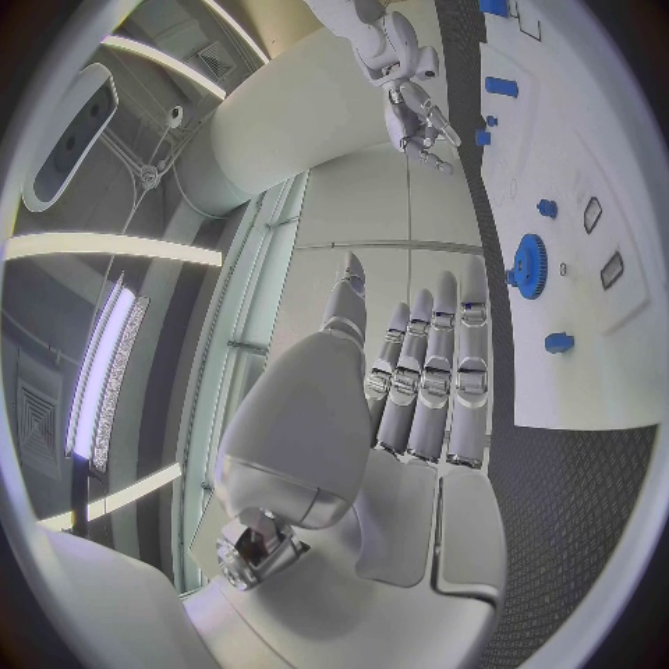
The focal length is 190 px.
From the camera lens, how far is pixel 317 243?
1.25m

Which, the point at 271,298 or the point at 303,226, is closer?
the point at 303,226

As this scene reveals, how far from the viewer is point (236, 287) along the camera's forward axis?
1.78 m

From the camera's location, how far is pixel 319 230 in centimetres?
126.8

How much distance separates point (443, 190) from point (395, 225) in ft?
1.33

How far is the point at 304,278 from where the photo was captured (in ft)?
4.04

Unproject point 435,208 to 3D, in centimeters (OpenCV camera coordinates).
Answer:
(60.2, -63.0, 98.1)

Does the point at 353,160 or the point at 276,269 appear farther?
the point at 276,269

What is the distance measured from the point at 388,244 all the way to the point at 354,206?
1.202 ft

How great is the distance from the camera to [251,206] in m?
1.76

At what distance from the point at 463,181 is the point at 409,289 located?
2.523 ft

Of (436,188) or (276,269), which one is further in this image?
(276,269)

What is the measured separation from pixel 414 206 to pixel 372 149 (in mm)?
640

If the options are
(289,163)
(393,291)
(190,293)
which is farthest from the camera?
(190,293)

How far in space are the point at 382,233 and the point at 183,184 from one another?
1.82 metres

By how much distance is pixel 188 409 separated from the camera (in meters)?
1.39

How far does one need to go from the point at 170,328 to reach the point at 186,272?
452 millimetres

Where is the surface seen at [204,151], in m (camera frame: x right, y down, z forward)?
(-1.076, -1.194, 1.033)

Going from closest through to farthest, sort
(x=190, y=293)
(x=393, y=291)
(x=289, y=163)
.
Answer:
(x=393, y=291) < (x=289, y=163) < (x=190, y=293)

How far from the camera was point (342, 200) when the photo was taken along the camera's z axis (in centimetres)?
125.0

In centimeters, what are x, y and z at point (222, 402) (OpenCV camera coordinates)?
(-118.3, 54.3, 169.7)

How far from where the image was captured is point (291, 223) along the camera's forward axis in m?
1.89

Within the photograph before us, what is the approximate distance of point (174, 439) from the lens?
4.144 ft
